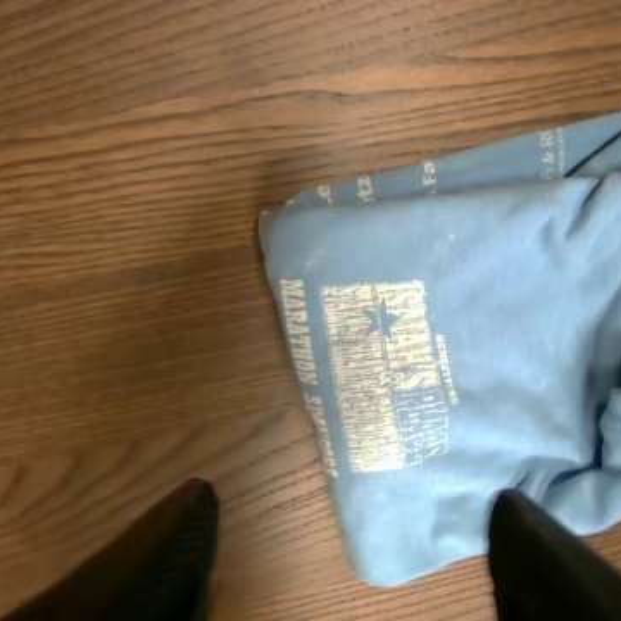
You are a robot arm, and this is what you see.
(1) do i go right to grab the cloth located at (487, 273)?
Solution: yes
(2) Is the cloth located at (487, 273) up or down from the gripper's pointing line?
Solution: It's down.
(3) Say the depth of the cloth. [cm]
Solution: Somewhere near 26.4 cm.
